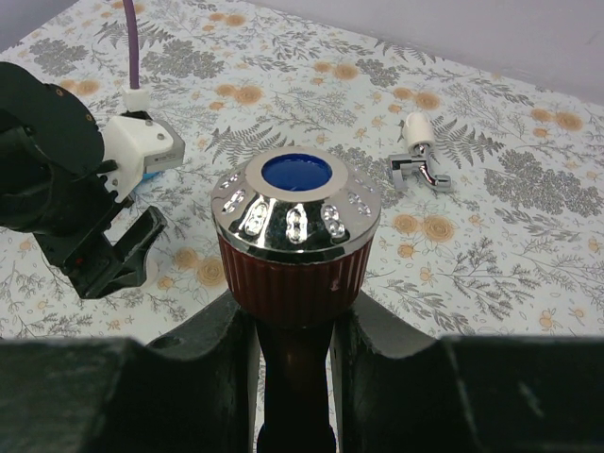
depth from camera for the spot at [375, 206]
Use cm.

8.1 cm

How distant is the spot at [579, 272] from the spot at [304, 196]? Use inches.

19.6 in

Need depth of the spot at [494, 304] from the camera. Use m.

0.422 m

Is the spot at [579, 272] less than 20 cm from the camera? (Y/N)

N

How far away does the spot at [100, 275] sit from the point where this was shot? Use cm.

32.1 cm

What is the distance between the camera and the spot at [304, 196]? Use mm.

75 mm

